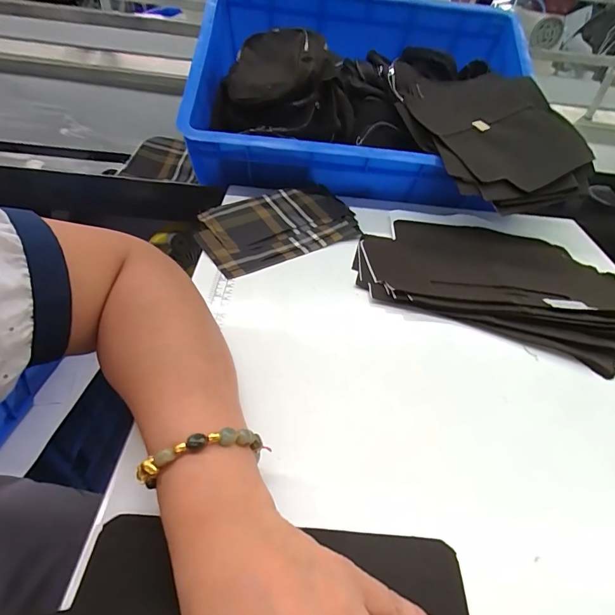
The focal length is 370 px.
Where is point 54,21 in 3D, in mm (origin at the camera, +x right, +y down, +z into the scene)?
(-563, -634, 831)

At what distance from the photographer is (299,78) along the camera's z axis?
54.5 cm

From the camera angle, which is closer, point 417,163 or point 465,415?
point 465,415

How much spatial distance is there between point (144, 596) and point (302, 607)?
0.100 meters

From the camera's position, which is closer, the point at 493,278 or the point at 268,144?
the point at 493,278

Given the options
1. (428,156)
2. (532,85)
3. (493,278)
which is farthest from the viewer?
(532,85)

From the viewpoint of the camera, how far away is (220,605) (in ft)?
0.564

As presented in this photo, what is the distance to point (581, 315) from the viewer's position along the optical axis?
0.397 meters

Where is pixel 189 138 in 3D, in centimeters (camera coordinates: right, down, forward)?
(-16.0, -23.0, 51.0)

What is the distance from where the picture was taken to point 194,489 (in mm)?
199

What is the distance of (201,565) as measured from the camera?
0.182 meters

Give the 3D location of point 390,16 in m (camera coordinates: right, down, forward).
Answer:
(0.162, -0.565, 0.727)

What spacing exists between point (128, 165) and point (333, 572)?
719 millimetres

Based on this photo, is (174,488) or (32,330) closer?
(174,488)

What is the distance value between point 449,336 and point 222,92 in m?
0.532

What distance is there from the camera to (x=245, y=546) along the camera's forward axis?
185 millimetres

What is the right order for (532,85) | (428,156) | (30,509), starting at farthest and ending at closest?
(532,85)
(428,156)
(30,509)

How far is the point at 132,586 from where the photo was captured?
0.694 ft

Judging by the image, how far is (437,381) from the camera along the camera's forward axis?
38.0 cm

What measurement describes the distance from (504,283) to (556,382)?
4.86 inches

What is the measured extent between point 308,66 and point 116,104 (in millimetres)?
535

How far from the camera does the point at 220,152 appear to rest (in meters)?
0.534

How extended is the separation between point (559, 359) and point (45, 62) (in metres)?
1.120
